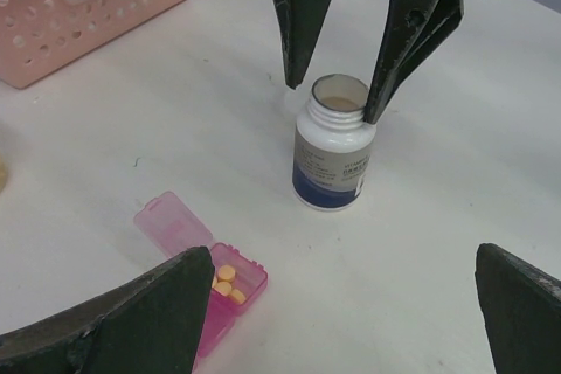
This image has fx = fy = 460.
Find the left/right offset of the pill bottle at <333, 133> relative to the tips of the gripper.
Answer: left 0.006 m
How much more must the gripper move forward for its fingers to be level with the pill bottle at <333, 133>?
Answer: 0.116 m
